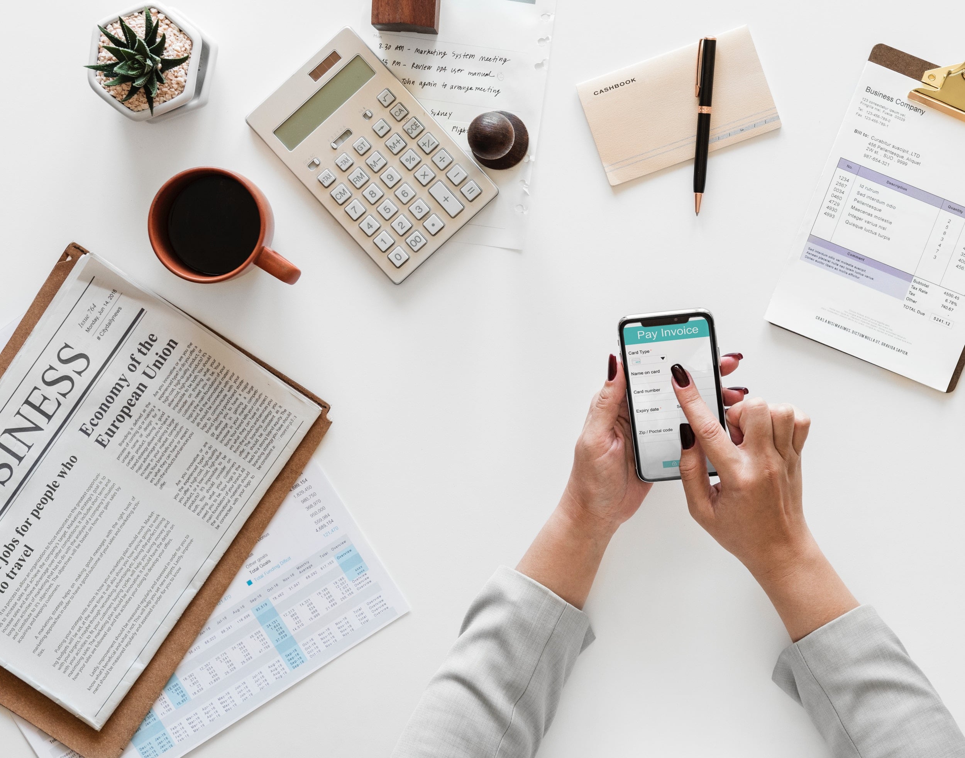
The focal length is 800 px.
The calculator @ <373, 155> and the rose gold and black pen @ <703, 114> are 27cm apart.
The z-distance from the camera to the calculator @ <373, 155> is 66cm.
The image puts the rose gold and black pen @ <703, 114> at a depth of 65cm.
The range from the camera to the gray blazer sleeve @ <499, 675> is 62cm.
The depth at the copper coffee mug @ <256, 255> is 61cm.
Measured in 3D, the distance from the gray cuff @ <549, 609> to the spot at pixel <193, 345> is 37cm.
